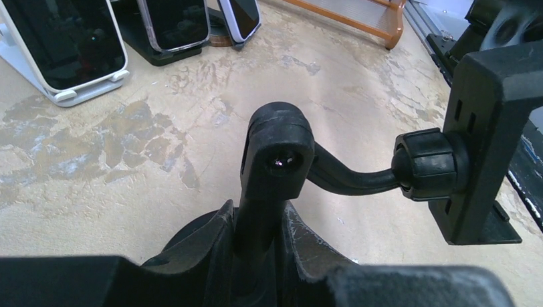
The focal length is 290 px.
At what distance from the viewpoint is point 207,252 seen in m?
0.082

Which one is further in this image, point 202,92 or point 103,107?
point 202,92

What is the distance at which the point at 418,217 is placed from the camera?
0.274 metres

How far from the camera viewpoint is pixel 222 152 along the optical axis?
269 millimetres

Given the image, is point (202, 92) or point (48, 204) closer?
point (48, 204)

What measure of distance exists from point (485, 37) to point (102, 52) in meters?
0.543

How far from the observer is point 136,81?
0.302m

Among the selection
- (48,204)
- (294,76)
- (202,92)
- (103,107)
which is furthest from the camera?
(294,76)

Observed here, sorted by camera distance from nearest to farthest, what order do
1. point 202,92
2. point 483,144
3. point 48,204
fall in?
point 483,144 → point 48,204 → point 202,92

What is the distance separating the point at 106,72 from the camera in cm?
26.6

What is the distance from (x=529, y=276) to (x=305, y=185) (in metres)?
0.226

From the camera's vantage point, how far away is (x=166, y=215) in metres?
0.216

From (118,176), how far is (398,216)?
24.9 centimetres

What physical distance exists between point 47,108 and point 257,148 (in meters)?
0.262

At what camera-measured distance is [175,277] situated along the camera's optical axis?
5.2 cm

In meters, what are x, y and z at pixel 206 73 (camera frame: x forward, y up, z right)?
(0.339, 0.094, -0.075)

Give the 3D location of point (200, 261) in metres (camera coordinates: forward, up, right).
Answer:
(0.073, -0.028, -0.018)

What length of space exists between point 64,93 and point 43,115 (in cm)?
2.9

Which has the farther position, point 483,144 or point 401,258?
point 401,258

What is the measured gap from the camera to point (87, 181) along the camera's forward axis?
0.219 metres

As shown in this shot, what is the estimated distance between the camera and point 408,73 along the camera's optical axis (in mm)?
467

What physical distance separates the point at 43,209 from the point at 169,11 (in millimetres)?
219

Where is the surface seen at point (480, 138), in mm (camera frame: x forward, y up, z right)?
(97, 5, 72)
